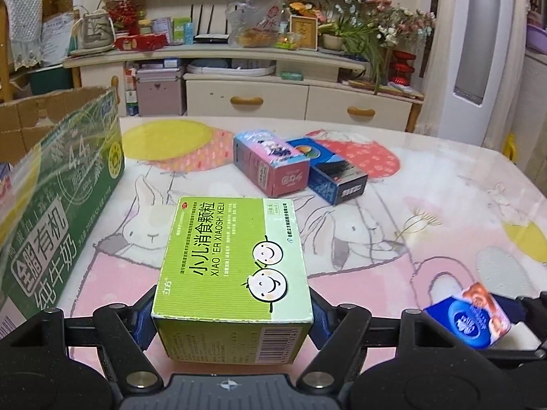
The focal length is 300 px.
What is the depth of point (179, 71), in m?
1.118
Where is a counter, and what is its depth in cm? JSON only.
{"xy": [431, 189], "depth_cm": 31.0}
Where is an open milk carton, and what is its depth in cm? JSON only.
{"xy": [58, 189], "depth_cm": 18.2}
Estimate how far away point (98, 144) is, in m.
0.242
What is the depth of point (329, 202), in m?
0.283
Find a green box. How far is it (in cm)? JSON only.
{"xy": [236, 262], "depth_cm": 12.6}
